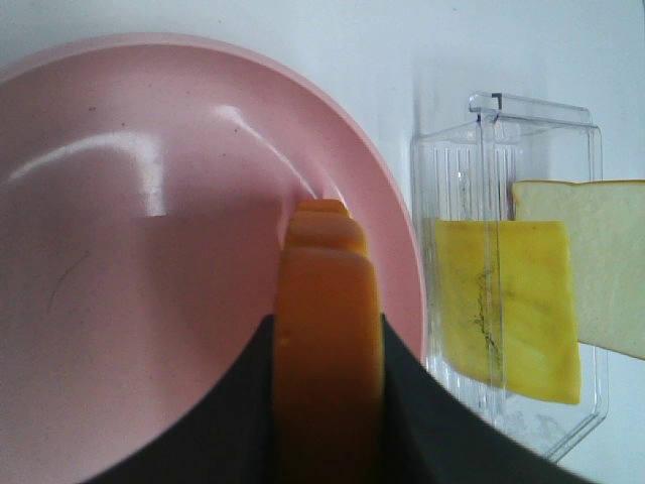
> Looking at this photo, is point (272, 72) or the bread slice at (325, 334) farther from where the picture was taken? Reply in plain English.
Given point (272, 72) and the bread slice at (325, 334), the farther one from the lens is point (272, 72).
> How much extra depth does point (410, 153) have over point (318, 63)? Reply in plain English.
With point (318, 63) set to zero depth, point (410, 153) sits at 1.8 inches.
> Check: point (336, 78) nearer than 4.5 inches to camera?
No
